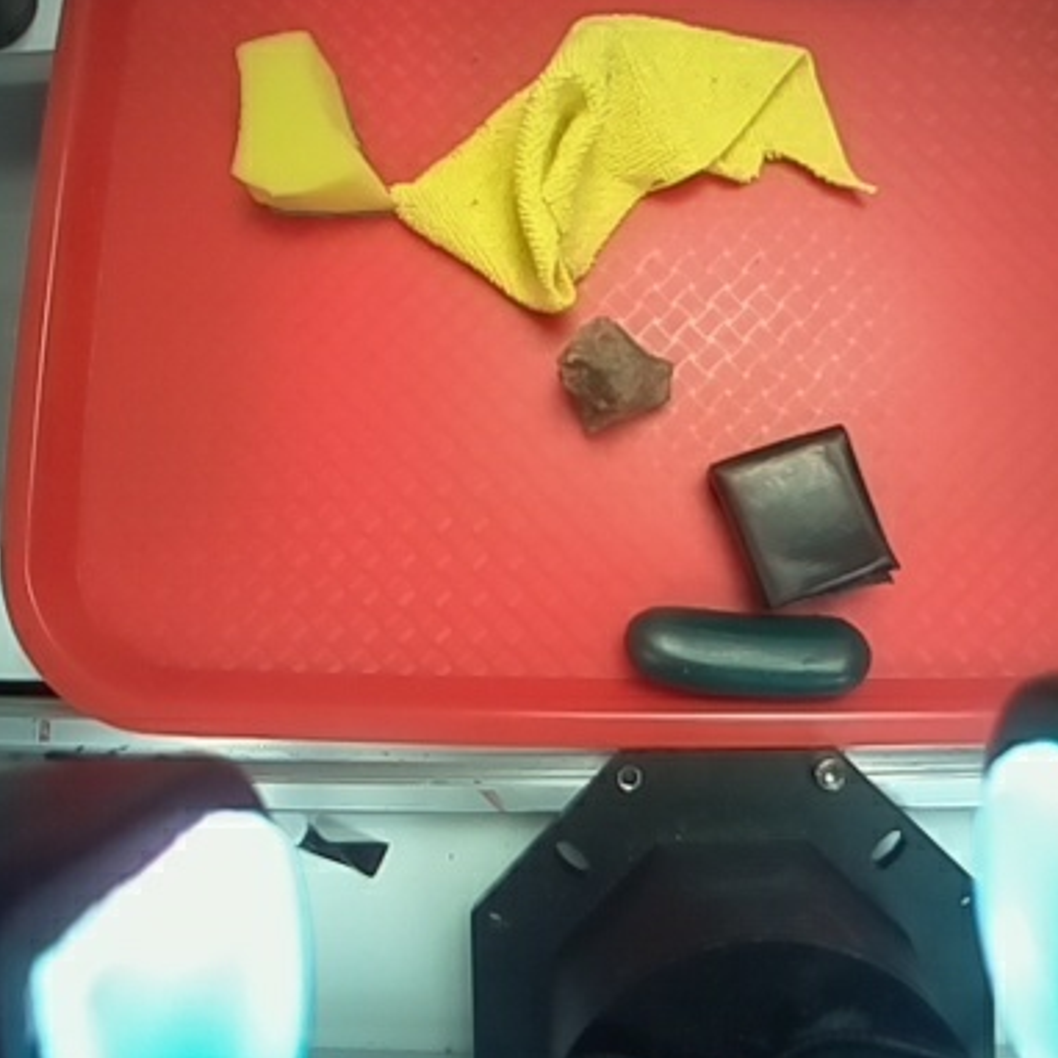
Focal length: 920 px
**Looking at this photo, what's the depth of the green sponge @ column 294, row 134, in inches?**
13.0 inches

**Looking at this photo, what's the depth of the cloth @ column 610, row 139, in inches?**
13.2 inches

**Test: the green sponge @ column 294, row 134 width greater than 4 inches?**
no

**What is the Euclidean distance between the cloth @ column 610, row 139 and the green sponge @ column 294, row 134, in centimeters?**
11.6 centimeters

